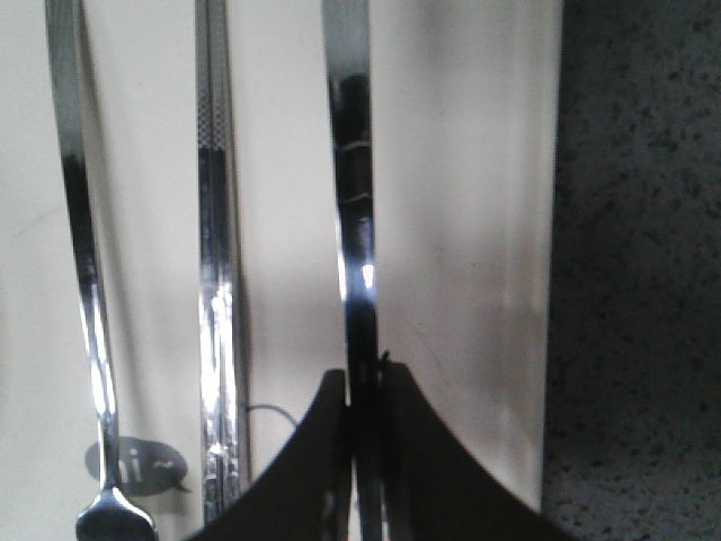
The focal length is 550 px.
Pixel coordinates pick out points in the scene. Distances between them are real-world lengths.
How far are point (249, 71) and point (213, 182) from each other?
3 cm

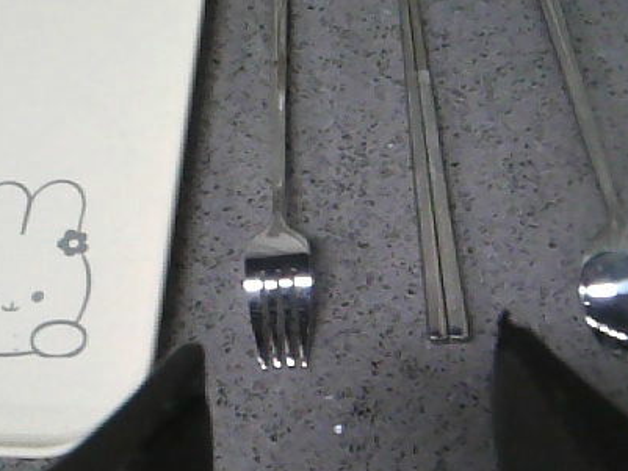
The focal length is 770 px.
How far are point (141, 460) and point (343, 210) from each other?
22 cm

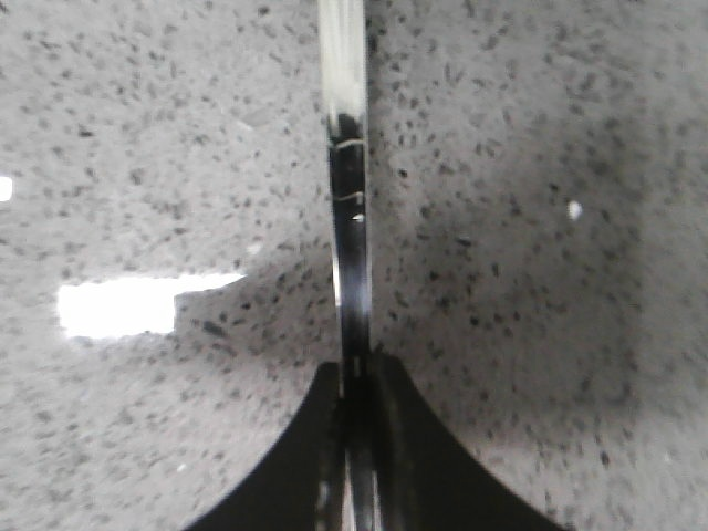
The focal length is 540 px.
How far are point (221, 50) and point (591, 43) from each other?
8 cm

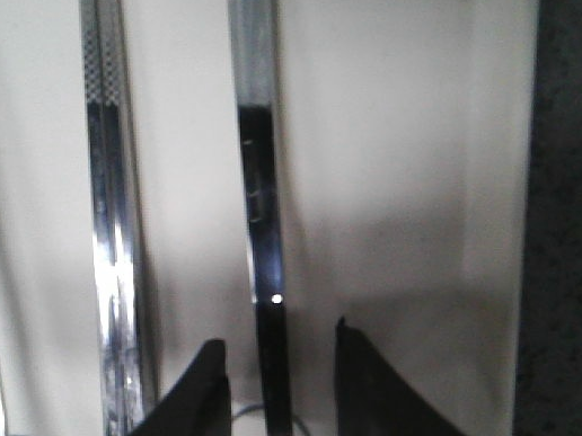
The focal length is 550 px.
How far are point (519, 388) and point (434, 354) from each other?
2 cm

